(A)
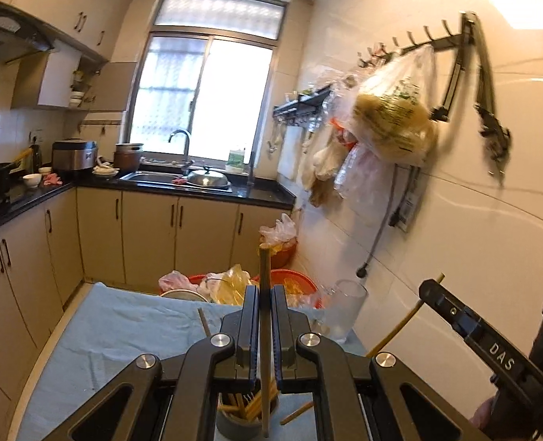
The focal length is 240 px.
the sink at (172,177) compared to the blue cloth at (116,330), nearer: the blue cloth
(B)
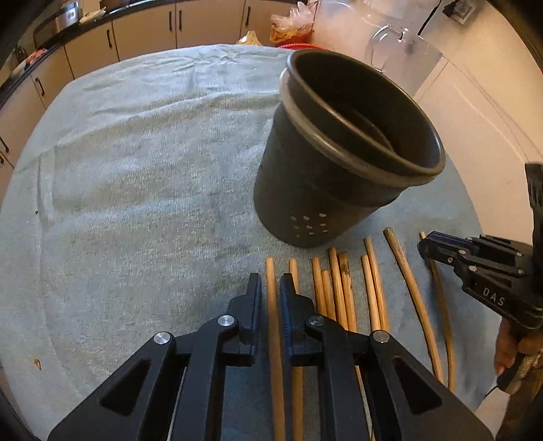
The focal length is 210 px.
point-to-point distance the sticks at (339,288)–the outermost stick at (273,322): 5 cm
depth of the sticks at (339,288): 13 cm
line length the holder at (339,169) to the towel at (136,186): 14 cm
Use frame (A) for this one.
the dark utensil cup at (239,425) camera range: 23 cm
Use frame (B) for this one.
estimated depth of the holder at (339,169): 7 cm
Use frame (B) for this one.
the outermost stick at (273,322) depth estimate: 12 cm
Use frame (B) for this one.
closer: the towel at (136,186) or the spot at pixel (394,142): the spot at pixel (394,142)
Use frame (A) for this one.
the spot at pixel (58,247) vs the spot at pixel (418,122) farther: the spot at pixel (58,247)
